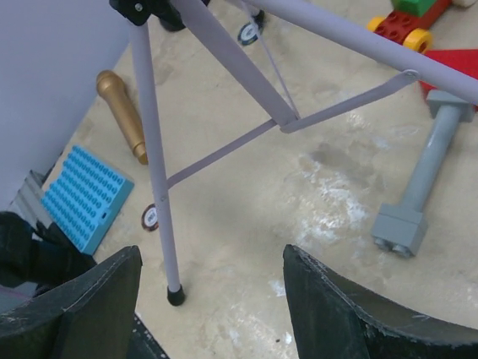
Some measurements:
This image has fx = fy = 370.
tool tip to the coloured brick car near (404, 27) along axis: 10.8 inches.
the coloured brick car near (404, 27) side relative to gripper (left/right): Right.
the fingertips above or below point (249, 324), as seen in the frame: Above.
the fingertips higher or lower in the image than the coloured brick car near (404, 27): Lower.
